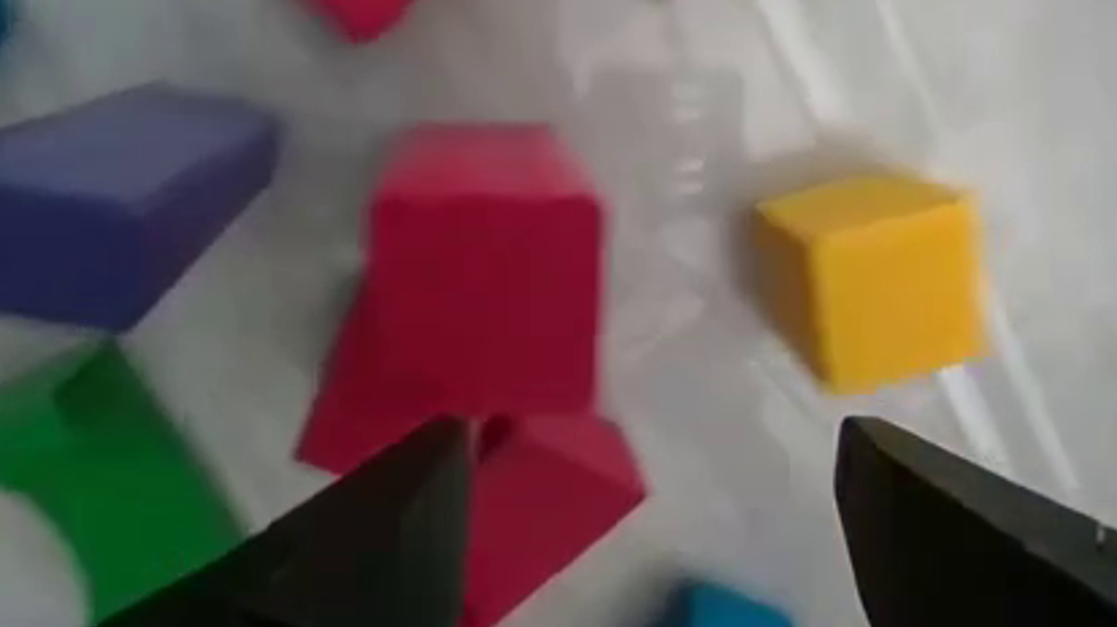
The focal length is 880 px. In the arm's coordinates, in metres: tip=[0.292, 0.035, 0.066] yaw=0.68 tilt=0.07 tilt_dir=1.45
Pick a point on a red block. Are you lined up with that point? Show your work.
Red block: at (488, 268)
Going straight down, the gripper lands at: (606, 281)
Error right in the picture ≈ -0.020 m
Error up in the picture ≈ 0.021 m
Picture right, in the arm's axes = (cos(yaw), sin(yaw)) = (cos(0.68), sin(0.68)) = (0.778, 0.629)
Picture up, in the arm's axes = (-sin(yaw), cos(yaw)) = (-0.629, 0.778)
Move = error right · picture right + error up · picture up = -0.020 · (0.778, 0.629) + 0.021 · (-0.629, 0.778) = (-0.029, 0.004) m
New position = tip + move = (0.292, 0.035) + (-0.029, 0.004) = (0.263, 0.039) m
Length of the move = √((-0.029)² + 0.004²) = 0.029 m
Lined up (within 0.02 m)? 0.029 ≥ 0.02, so no
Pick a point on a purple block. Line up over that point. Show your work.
Purple block: at (74, 195)
Going straight down, the gripper lands at: (606, 281)
Error right in the picture ≈ -0.061 m
Error up in the picture ≈ 0.035 m
Picture right, in the arm's axes = (cos(yaw), sin(yaw)) = (cos(0.68), sin(0.68)) = (0.778, 0.629)
Picture up, in the arm's axes = (-sin(yaw), cos(yaw)) = (-0.629, 0.778)
Move = error right · picture right + error up · picture up = -0.061 · (0.778, 0.629) + 0.035 · (-0.629, 0.778) = (-0.069, -0.011) m
New position = tip + move = (0.292, 0.035) + (-0.069, -0.011) = (0.223, 0.024) m
Length of the move = √((-0.069)² + (-0.011)²) = 0.070 m
Already lined up (within 0.02 m)? 0.070 ≥ 0.02, so no
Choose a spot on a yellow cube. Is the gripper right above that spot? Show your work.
Yellow cube: at (872, 279)
Going straight down, the gripper lands at: (606, 281)
Error right in the picture ≈ 0.043 m
Error up in the picture ≈ 0.009 m
Picture right, in the arm's axes = (cos(yaw), sin(yaw)) = (cos(0.68), sin(0.68)) = (0.778, 0.629)
Picture up, in the arm's axes = (-sin(yaw), cos(yaw)) = (-0.629, 0.778)
Move = error right · picture right + error up · picture up = 0.043 · (0.778, 0.629) + 0.009 · (-0.629, 0.778) = (0.028, 0.034) m
New position = tip + move = (0.292, 0.035) + (0.028, 0.034) = (0.320, 0.069) m
Length of the move = √(0.028² + 0.034²) = 0.044 m
Lined up (within 0.02 m)? 0.044 ≥ 0.02, so no
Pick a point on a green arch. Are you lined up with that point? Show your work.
Green arch: at (87, 479)
Going straight down, the gripper lands at: (606, 281)
Error right in the picture ≈ -0.099 m
Error up in the picture ≈ -0.032 m
Picture right, in the arm's axes = (cos(yaw), sin(yaw)) = (cos(0.68), sin(0.68)) = (0.778, 0.629)
Picture up, in the arm's axes = (-sin(yaw), cos(yaw)) = (-0.629, 0.778)
Move = error right · picture right + error up · picture up = -0.099 · (0.778, 0.629) + (-0.032) · (-0.629, 0.778) = (-0.057, -0.087) m
New position = tip + move = (0.292, 0.035) + (-0.057, -0.087) = (0.235, -0.052) m
Length of the move = √((-0.057)² + (-0.087)²) = 0.104 m
Lined up (within 0.02 m)? 0.104 ≥ 0.02, so no
